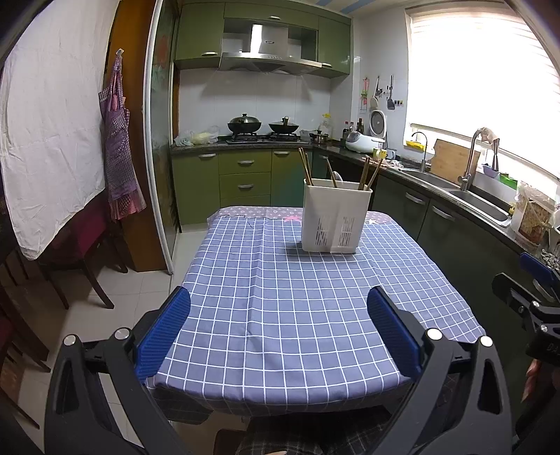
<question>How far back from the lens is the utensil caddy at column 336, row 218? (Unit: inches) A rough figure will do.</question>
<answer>Roughly 18 inches</answer>
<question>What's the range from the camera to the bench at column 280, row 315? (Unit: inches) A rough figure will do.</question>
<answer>Roughly 13 inches</answer>
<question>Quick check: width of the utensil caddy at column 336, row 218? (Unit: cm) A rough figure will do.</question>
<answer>Roughly 14 centimeters</answer>
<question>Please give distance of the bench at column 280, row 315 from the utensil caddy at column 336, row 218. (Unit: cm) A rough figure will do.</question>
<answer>Roughly 23 centimeters</answer>
